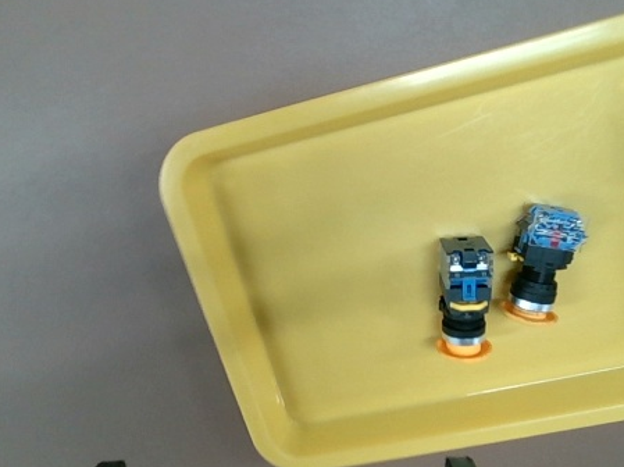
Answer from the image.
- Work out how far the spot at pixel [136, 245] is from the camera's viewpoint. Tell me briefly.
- That's 38.8 centimetres.
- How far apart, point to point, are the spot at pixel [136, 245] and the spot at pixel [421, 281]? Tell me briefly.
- ~20.5 centimetres
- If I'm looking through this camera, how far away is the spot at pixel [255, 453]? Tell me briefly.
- Roughly 43.2 centimetres.
